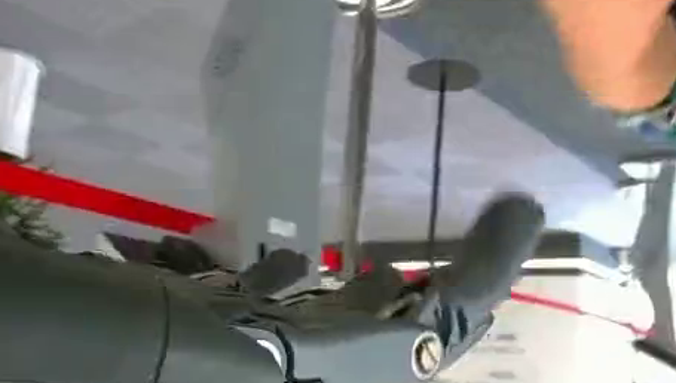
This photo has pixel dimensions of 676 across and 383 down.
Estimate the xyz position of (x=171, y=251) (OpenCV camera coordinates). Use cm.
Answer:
(-31.4, 11.2, 123.9)

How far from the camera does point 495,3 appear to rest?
202.8 cm

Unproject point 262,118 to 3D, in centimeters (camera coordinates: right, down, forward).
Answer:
(-14.8, -14.6, 126.1)

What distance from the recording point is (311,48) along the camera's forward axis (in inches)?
53.84

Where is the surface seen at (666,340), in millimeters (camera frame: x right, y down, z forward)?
(1525, 692, 2974)

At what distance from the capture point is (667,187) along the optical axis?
10.738 feet

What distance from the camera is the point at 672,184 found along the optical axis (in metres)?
3.262

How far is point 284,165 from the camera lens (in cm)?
127.4

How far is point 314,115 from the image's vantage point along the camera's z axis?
53.06 inches

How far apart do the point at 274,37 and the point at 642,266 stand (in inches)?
102.37

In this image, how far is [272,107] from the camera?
127.8cm

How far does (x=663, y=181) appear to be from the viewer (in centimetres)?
330.2

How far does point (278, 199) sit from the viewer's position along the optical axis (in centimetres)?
125.4
